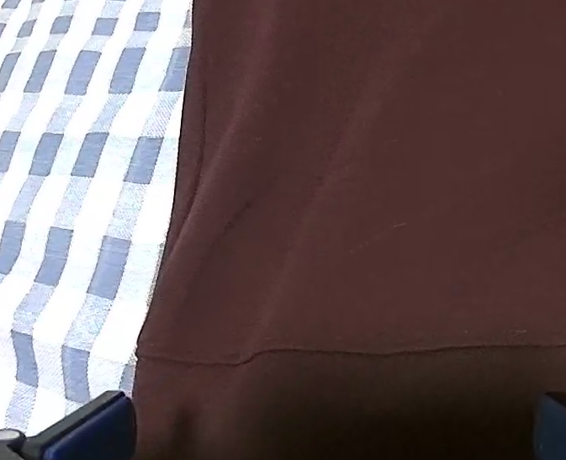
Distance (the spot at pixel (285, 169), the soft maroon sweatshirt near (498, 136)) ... 82 mm
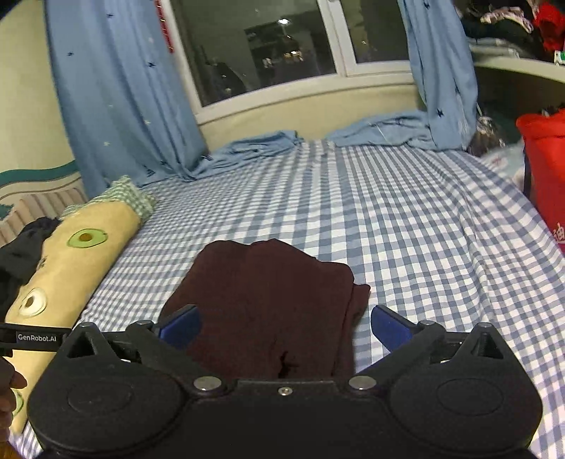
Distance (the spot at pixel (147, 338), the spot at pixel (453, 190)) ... 710 mm
